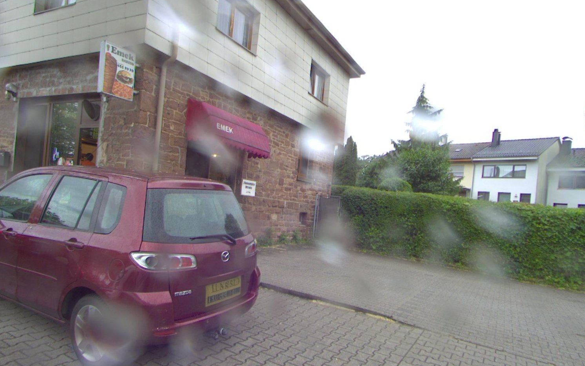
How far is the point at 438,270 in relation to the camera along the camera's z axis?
10.5 metres

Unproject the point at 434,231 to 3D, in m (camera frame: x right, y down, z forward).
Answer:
(4.42, 1.45, 11.93)

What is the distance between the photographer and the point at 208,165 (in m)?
9.66

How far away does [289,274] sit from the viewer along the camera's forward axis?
714cm

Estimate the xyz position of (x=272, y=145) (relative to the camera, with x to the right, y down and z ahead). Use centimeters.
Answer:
(-59, -107, 1169)

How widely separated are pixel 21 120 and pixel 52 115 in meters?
1.09

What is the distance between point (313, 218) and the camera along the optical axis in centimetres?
1404

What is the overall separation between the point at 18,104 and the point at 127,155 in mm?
4365

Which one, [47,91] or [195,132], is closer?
[195,132]

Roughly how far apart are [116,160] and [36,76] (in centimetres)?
370

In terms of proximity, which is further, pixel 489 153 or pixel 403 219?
pixel 489 153

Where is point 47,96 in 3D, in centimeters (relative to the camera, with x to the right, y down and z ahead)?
(-569, -191, 921)

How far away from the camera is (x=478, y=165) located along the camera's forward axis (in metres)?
40.4

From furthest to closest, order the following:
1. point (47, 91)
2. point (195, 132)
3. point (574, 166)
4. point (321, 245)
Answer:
point (574, 166) → point (321, 245) → point (47, 91) → point (195, 132)

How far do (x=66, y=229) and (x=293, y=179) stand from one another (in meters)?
9.90

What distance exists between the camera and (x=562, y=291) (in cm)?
954

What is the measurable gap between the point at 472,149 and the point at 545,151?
309 inches

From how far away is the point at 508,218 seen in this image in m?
11.1

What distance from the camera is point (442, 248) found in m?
11.7

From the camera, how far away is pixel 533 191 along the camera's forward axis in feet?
119

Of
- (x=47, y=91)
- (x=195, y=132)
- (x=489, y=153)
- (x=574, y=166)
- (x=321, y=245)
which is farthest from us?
(x=489, y=153)

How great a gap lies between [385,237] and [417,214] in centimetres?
123

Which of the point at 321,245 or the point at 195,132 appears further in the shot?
the point at 321,245
